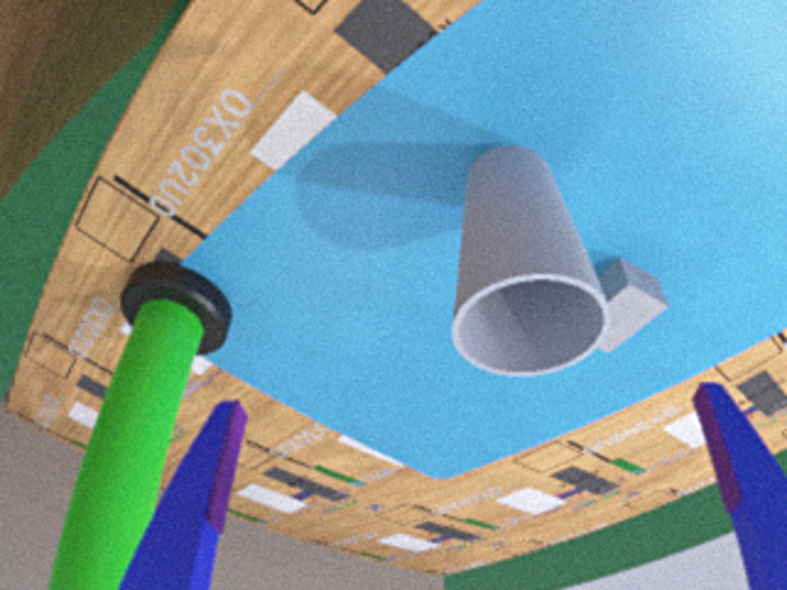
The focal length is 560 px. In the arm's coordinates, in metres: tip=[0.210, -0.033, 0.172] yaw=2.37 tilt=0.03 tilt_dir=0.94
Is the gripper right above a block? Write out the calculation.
Block: pixel (628, 299)
Going straight down, the gripper lands at: (454, 47)
Gap right in the picture ≈ 0.109 m
Gap up in the picture ≈ -0.167 m
Picture right, in the arm's axes = (cos(yaw), sin(yaw)) = (cos(2.37), sin(2.37)) = (-0.717, 0.697)
Picture up, in the arm's axes = (-sin(yaw), cos(yaw)) = (-0.697, -0.717)
Move = gap right × picture right + gap up × picture up = 0.109 × (-0.717, 0.697) + (-0.167) × (-0.697, -0.717) = (0.038, 0.196) m
Target = tip + move = (0.210, -0.033) + (0.038, 0.196) = (0.248, 0.163) m
Length of the move = √(0.038² + 0.196²) = 0.200 m
Lined up (within 0.02 m)? 0.200 ≥ 0.02, so no
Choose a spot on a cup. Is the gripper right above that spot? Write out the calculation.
Cup: pixel (523, 248)
Going straight down, the gripper lands at: (454, 47)
Gap right in the picture ≈ 0.025 m
Gap up in the picture ≈ -0.052 m
Picture right, in the arm's axes = (cos(yaw), sin(yaw)) = (cos(2.37), sin(2.37)) = (-0.717, 0.697)
Picture up, in the arm's axes = (-sin(yaw), cos(yaw)) = (-0.697, -0.717)
Move = gap right × picture right + gap up × picture up = 0.025 × (-0.717, 0.697) + (-0.052) × (-0.697, -0.717) = (0.018, 0.055) m
Target = tip + move = (0.210, -0.033) + (0.018, 0.055) = (0.228, 0.022) m
Length of the move = √(0.018² + 0.055²) = 0.058 m
Lined up (within 0.02 m)? 0.058 ≥ 0.02, so no
